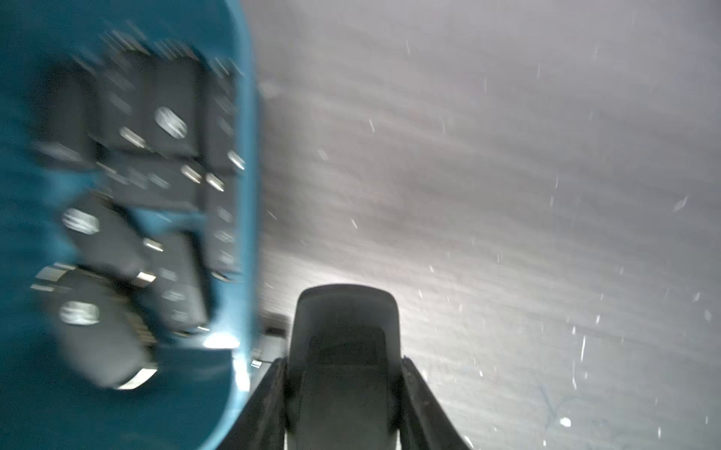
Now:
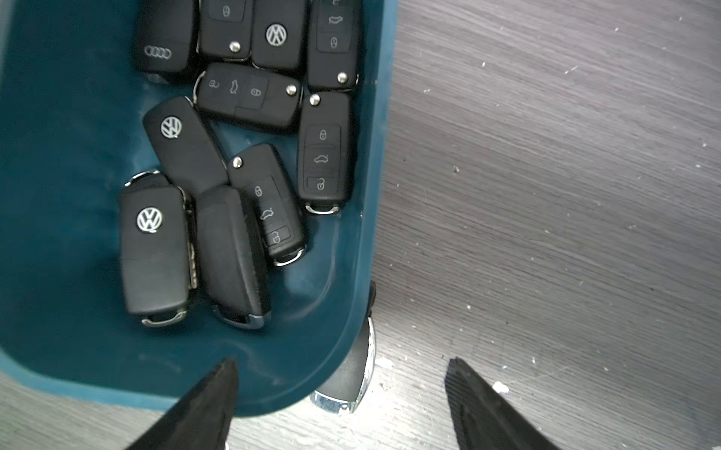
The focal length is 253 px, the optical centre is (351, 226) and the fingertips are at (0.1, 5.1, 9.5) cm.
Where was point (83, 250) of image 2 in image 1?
[23, 344]
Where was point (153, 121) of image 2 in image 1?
[66, 216]
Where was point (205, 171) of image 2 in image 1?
[128, 257]
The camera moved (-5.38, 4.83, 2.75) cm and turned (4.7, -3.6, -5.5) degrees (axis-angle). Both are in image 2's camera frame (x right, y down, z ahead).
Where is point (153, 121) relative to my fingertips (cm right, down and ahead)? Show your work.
In image 1: (66, 216)
Lens distortion: small
With the camera's turn undone = (66, 216) rotated by (-4.7, 3.6, 5.5) degrees = (102, 212)
Shift in y = 212 - 121 = 91 px
Pixels from centre = 212 - 226 = -14 px
Depth = (focal length * move down - pixels from centre * move ahead) / shift = (253 * 4.83 - (-14) * 2.75) / 91 = (1221.99 - (-38.5)) / 91 = 1260.49 / 91 = 13.9 cm
Right of the camera: about -10.9 cm
Down from the camera: about -5.4 cm
Offset = (right, down, depth) - fingertips = (-10.9, -5.4, 13.9) - (0.1, 5.1, 9.5) = (-11.0, -10.5, 4.4) cm
Between the fingers? no
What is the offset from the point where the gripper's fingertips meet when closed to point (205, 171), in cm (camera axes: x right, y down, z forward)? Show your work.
In image 1: (128, 257)
Lens distortion: small
With the camera's turn undone = (128, 257) rotated by (-4.7, 3.6, 5.5) degrees = (150, 256)
Shift in y = 256 - 171 = 85 px
Pixels from centre = 256 - 226 = 30 px
Depth = (focal length * move down - pixels from centre * move ahead) / shift = (253 * 4.83 - 30 * 2.75) / 85 = (1221.99 - 82.5) / 85 = 1139.49 / 85 = 13.4 cm
Right of the camera: about -7.7 cm
Down from the camera: about -2.7 cm
Offset = (right, down, depth) - fingertips = (-7.7, -2.7, 13.4) - (0.1, 5.1, 9.5) = (-7.8, -7.8, 3.9) cm
Between the fingers? no
